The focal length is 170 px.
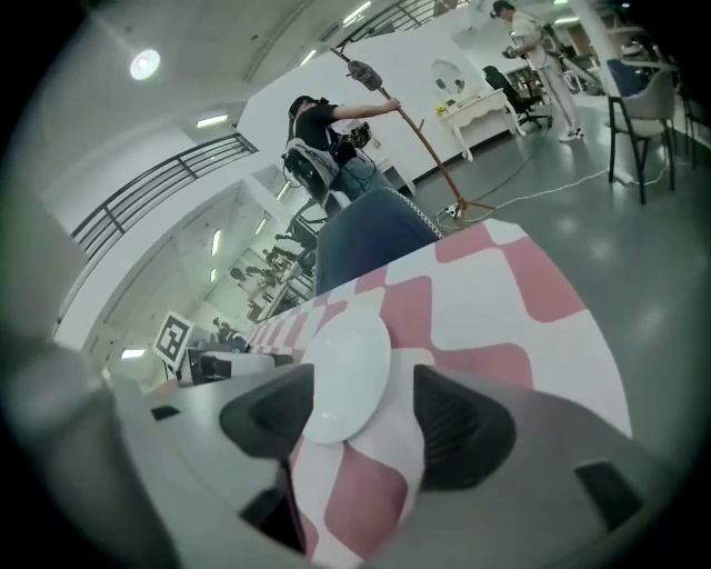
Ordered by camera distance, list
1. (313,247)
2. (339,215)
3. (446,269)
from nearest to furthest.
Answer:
(446,269)
(339,215)
(313,247)

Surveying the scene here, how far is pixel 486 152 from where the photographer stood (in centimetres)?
178.0

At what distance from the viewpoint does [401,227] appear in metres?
0.347

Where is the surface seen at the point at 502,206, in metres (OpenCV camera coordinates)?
(1.212, -0.672, 1.108)

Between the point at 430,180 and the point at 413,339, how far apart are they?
3.199 m

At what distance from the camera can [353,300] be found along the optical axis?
0.848ft

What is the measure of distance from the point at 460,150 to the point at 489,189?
145.7 centimetres

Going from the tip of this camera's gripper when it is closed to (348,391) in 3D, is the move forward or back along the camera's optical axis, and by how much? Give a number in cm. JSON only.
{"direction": "forward", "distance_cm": 4.1}

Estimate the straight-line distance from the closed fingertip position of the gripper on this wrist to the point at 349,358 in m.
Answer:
0.077

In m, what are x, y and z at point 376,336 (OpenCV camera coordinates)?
(0.016, 0.054, 0.171)

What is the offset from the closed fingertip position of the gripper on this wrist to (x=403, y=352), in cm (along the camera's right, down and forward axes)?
(4.5, 0.8, 3.4)

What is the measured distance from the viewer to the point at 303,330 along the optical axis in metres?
0.316

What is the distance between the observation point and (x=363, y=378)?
148 millimetres

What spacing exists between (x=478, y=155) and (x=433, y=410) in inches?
129.42

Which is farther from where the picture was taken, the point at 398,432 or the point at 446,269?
the point at 446,269

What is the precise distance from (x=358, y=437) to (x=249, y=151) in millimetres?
4792

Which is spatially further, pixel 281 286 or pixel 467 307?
pixel 281 286

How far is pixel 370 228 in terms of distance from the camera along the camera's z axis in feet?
1.283

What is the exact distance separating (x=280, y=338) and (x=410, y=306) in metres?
0.346

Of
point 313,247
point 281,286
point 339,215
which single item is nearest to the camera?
point 339,215

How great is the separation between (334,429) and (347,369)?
0.061 m

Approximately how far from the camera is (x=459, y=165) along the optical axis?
83.67 inches

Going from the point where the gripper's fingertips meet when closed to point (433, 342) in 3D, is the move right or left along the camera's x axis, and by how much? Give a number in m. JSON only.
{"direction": "right", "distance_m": 0.066}

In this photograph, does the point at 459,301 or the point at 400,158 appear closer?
the point at 459,301

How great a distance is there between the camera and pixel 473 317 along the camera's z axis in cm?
11.5

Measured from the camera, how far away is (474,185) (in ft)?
5.089

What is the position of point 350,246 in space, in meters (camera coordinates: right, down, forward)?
(-0.029, -0.103, 0.442)
